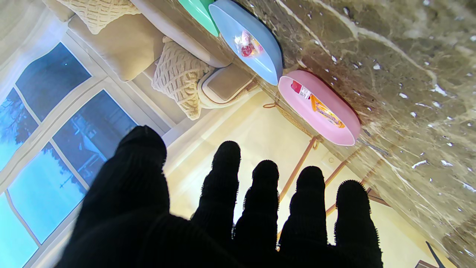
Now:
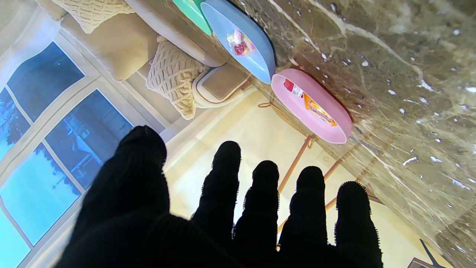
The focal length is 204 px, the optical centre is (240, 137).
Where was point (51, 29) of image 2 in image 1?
[59, 30]
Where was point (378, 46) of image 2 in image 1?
[391, 50]
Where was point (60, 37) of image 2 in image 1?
[67, 37]
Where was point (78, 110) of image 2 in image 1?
[85, 110]
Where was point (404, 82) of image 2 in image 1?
[417, 86]
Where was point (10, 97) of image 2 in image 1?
[18, 97]
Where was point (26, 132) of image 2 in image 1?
[34, 132]
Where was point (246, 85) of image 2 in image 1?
[251, 85]
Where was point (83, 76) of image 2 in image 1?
[90, 76]
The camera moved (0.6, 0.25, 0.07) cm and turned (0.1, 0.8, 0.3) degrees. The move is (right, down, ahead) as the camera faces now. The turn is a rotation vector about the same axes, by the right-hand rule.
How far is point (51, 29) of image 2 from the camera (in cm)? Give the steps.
In image 1: (59, 30)
Lens distortion: small
With the camera's turn undone = (59, 30) rotated by (-0.1, -0.8, -0.3) degrees = (53, 30)
Shift in x = 53 − 51 = 2 px, too small to triangulate
Depth ≈ 62.3 cm
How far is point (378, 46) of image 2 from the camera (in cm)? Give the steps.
In image 1: (391, 50)
Lens distortion: small
With the camera's turn undone = (391, 50) rotated by (-0.1, -0.8, -0.3) degrees = (386, 51)
Shift in x = 386 − 378 = 8 px, too small to triangulate
Depth ≈ 13.3 cm
